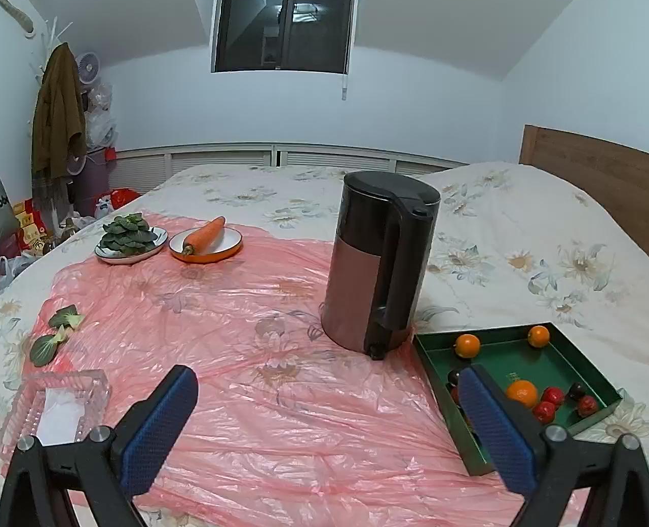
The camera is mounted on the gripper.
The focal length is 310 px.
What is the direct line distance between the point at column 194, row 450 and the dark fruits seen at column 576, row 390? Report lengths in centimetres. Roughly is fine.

about 50 cm

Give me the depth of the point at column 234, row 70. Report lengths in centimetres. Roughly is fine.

about 180 cm

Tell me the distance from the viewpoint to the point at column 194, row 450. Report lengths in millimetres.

about 241 mm

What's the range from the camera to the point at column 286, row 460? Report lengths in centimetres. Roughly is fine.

about 25 cm

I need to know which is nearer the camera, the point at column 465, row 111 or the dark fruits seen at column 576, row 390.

the dark fruits seen at column 576, row 390

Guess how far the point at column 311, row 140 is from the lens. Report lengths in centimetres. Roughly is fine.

about 202 cm

